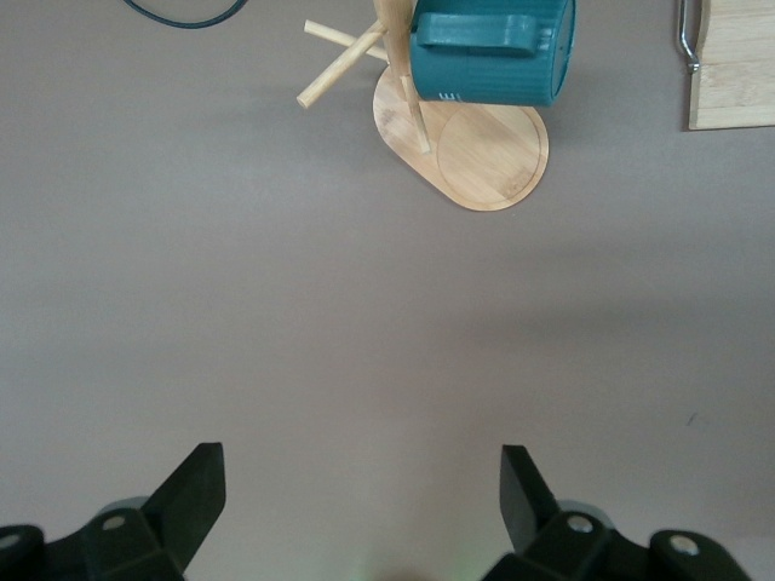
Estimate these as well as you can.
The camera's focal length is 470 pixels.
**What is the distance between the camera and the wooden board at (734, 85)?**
51.0 cm.

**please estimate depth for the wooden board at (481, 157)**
54.6 cm.

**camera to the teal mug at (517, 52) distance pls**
28.4 cm.

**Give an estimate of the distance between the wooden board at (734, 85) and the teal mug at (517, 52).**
38.3 cm.

